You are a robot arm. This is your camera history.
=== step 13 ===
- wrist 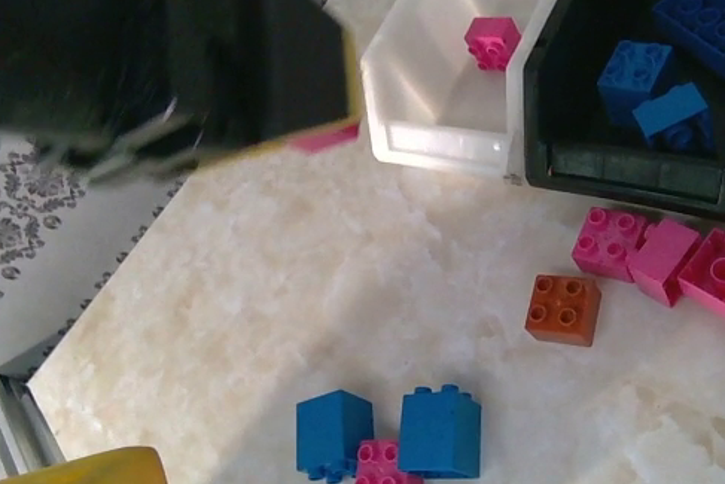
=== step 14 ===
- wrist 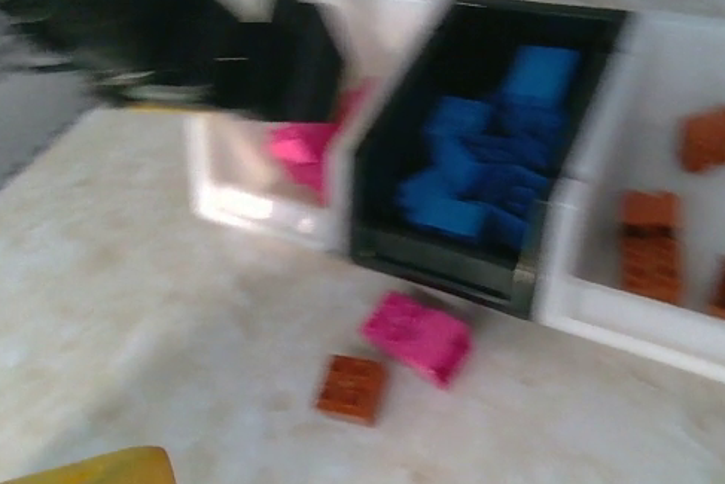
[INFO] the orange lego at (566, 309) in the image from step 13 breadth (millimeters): 34
